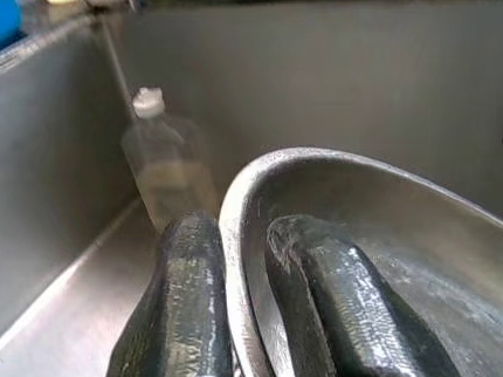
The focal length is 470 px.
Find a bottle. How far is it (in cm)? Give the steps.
Position in the image: (163, 144)
Edges: (130, 165), (202, 146)
Apparent size = sqrt((202 - 130)^2 + (165 - 146)^2) = 74 px
Physical size: about 8.0 cm
Depth = focal length * physical size / apparent size = 470 * 8.0 / 74 = 50.8 cm
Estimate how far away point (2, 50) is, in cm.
41.9
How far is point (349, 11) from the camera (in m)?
0.36
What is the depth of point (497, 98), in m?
0.35
